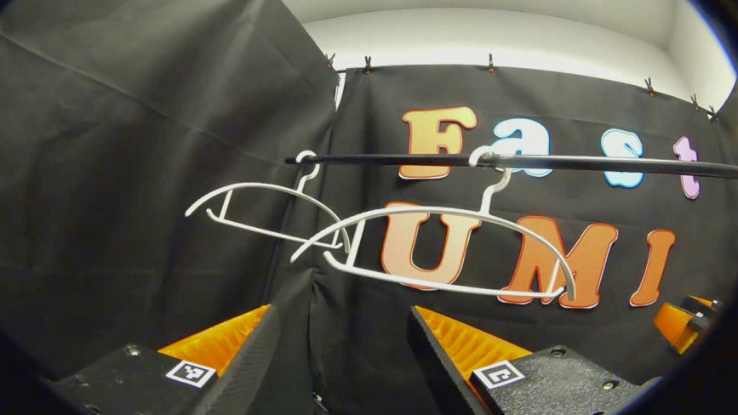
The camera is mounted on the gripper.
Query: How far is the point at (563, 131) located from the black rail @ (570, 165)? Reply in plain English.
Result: They're about 65.4 cm apart.
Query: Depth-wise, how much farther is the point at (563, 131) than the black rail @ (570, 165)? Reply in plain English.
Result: 45.4 cm, approximately.
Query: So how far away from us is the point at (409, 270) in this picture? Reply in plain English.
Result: I'd say 85.2 cm.
